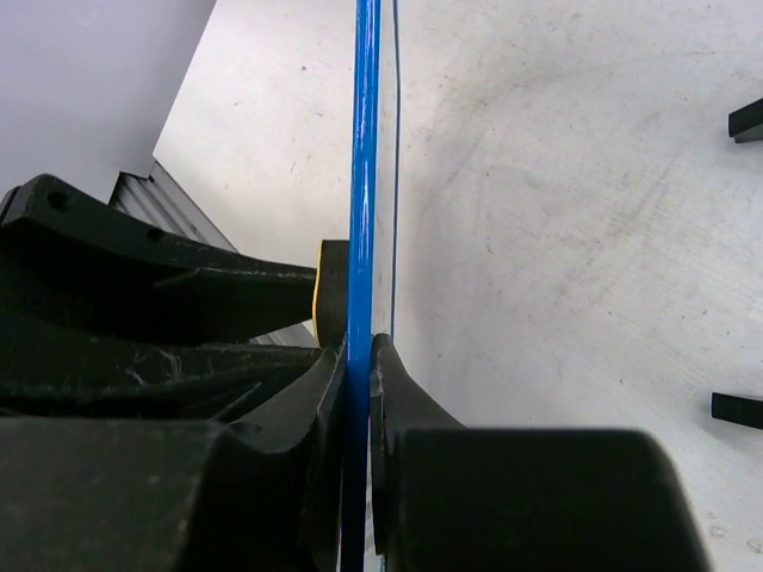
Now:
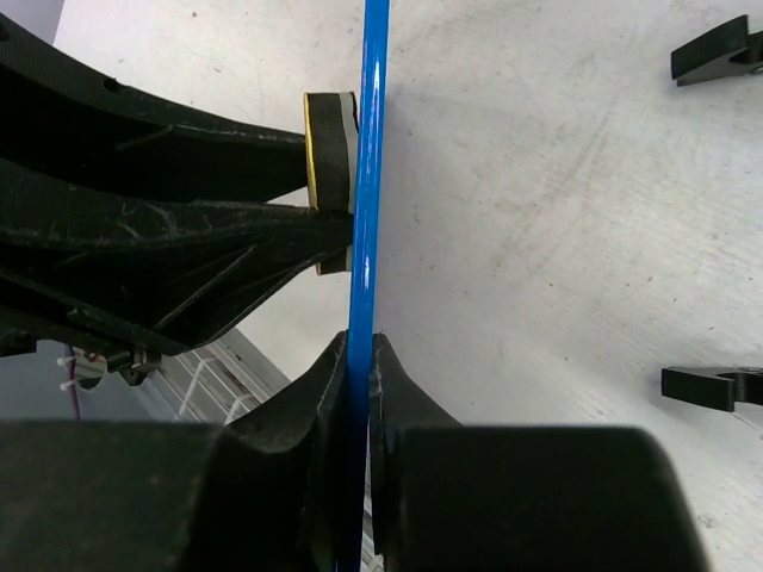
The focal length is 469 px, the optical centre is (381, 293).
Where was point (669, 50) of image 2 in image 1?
[727, 112]
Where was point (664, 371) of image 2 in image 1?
[714, 394]
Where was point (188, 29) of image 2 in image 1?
[298, 79]
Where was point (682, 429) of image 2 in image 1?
[733, 455]
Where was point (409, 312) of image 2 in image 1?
[476, 332]
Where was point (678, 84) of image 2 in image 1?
[736, 141]
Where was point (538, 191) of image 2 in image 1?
[602, 229]
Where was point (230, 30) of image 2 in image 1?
[334, 82]
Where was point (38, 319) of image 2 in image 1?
moved
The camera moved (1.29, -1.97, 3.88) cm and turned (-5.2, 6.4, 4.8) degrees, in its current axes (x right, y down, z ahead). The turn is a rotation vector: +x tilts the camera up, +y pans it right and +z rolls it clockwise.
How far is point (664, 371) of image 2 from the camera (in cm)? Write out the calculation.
In image 1: (714, 394)
Lens distortion: small
Corrected for the turn = (714, 394) rotated by (5.2, -6.4, -4.8) degrees = (642, 321)
Shift in y = 321 - 371 = -50 px
Pixels from centre = 321 - 293 = 28 px
Depth = (focal length * move down - pixels from centre * move ahead) / shift = (469 * (-1.97) - 28 * 3.88) / (-50) = (-923.93 - 108.64) / (-50) = -1032.57 / (-50) = 20.7 cm
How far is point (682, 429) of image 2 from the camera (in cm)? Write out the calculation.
In image 1: (733, 455)
Lens distortion: small
Corrected for the turn = (733, 455) rotated by (5.2, -6.4, -4.8) degrees = (660, 374)
Shift in y = 374 - 429 = -55 px
Pixels from centre = 374 - 293 = 81 px
Depth = (focal length * move down - pixels from centre * move ahead) / shift = (469 * (-1.97) - 81 * 3.88) / (-55) = (-923.93 - 314.28) / (-55) = -1238.21 / (-55) = 22.5 cm
